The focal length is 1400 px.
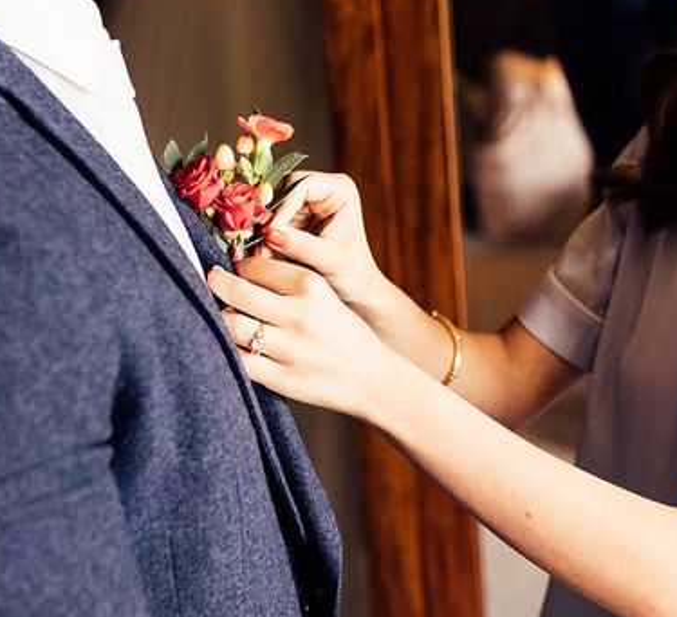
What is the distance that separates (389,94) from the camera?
1.78 metres

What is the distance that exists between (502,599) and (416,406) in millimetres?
1004

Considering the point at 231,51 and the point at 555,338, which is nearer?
the point at 555,338

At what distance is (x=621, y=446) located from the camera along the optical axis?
4.87ft

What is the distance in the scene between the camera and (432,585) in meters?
1.96

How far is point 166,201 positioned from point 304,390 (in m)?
0.17

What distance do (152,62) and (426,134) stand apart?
0.46 meters

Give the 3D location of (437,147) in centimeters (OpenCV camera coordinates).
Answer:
(13, -21, 178)

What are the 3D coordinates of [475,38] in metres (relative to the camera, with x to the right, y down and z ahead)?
(0.18, -0.36, 1.86)

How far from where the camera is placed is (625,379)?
146cm

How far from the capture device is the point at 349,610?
218cm

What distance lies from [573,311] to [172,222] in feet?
2.20

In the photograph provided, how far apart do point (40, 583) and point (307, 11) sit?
1.28m

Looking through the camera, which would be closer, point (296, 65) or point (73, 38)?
point (73, 38)

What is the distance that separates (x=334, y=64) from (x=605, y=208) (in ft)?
1.42

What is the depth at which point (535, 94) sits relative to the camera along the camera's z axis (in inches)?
75.0

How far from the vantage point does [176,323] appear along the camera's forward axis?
2.81ft

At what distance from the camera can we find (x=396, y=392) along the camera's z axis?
3.61 feet

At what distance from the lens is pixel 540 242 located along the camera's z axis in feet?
6.21

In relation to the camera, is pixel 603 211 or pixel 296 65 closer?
pixel 603 211

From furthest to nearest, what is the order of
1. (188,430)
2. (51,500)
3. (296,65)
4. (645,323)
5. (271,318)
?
(296,65) → (645,323) → (271,318) → (188,430) → (51,500)

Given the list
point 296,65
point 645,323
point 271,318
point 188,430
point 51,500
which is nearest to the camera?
point 51,500

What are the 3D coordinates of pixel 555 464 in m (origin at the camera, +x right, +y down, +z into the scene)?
(0.18, 0.13, 1.15)
